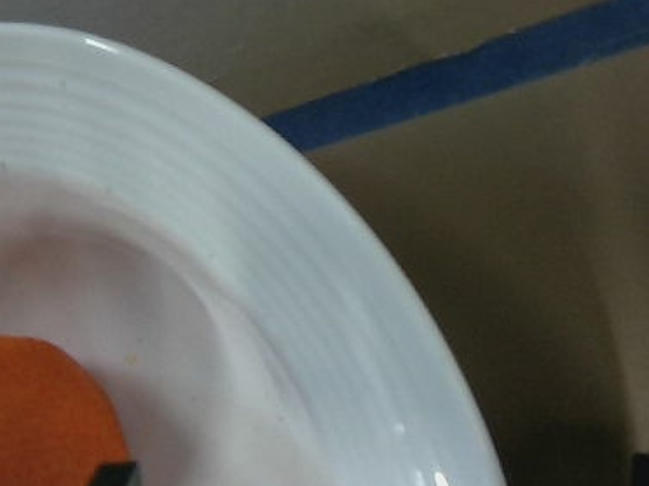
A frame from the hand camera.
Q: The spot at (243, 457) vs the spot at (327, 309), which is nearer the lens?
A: The spot at (327, 309)
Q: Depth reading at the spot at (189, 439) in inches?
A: 7.5 inches
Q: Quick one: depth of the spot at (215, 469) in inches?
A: 7.4 inches
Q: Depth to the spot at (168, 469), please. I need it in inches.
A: 7.7 inches
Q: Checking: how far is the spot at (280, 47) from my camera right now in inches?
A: 6.7 inches
